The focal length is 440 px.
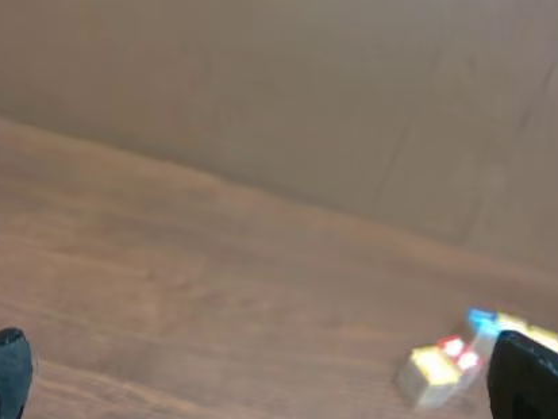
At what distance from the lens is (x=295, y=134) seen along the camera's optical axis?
60.3cm

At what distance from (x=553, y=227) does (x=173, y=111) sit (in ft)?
1.859

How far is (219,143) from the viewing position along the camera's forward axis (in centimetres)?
61.3

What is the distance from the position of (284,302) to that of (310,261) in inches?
3.46

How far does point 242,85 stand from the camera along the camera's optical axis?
0.577 metres

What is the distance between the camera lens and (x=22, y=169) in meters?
0.487

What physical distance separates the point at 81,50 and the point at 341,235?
0.423 meters

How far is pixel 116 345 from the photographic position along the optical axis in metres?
0.314

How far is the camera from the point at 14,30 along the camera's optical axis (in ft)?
1.836

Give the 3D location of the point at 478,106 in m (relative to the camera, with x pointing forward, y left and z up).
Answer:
(0.579, -0.258, 0.134)

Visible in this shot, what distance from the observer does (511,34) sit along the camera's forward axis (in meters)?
0.540

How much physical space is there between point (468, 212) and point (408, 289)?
0.682 feet

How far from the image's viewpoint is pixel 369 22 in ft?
1.766

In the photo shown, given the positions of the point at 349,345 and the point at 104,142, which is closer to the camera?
the point at 349,345

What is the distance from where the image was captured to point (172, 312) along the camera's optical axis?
360 millimetres

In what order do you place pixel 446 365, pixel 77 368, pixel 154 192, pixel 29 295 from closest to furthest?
pixel 77 368 < pixel 29 295 < pixel 446 365 < pixel 154 192

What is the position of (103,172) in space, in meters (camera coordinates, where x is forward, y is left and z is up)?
(0.537, 0.221, 0.047)

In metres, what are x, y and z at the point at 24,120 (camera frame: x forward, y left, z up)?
(0.613, 0.371, 0.129)

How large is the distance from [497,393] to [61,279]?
34.9 centimetres

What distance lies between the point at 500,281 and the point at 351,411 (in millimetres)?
357

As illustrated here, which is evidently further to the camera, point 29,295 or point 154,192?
point 154,192

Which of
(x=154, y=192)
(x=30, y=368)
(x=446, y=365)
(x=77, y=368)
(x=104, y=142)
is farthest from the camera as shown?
(x=104, y=142)

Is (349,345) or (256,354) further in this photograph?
(349,345)
